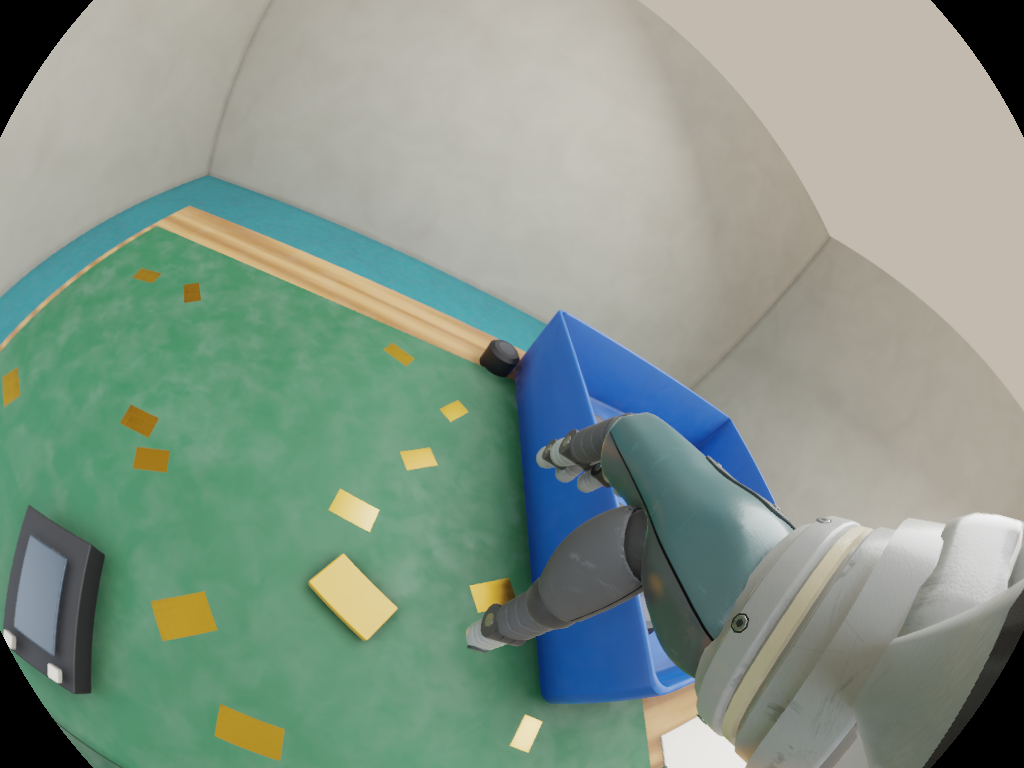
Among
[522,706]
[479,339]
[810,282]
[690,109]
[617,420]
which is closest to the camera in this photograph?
[617,420]

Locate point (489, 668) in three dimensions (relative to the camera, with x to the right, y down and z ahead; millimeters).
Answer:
(-22, 276, 252)

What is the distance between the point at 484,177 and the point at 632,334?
6.121 ft

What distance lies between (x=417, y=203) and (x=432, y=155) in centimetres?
37.0

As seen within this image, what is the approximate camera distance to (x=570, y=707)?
9.75 inches

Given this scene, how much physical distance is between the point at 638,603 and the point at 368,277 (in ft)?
7.000

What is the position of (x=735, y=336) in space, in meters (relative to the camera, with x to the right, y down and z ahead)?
(2.337, -0.497, 3.034)

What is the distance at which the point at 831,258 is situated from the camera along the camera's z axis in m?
2.169

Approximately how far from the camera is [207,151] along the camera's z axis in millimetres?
1464

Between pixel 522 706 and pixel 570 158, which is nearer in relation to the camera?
pixel 522 706

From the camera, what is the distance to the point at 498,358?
1.896 feet

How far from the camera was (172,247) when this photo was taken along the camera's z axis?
0.335 m

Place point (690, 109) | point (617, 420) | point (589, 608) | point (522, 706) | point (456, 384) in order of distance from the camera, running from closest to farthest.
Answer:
point (589, 608) < point (617, 420) < point (522, 706) < point (456, 384) < point (690, 109)

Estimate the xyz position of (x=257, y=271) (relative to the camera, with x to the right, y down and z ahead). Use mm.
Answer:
(-414, -183, 429)

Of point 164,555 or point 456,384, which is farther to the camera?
point 456,384

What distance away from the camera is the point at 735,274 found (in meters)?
2.570

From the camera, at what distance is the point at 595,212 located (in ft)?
7.389

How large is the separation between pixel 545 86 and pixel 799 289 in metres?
2.974

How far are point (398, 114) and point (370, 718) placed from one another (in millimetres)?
2649

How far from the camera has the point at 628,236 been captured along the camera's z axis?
2377 mm

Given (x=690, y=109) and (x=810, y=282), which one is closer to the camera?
(x=690, y=109)

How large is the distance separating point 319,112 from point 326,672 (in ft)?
9.195

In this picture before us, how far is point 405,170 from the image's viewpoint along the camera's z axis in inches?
77.73
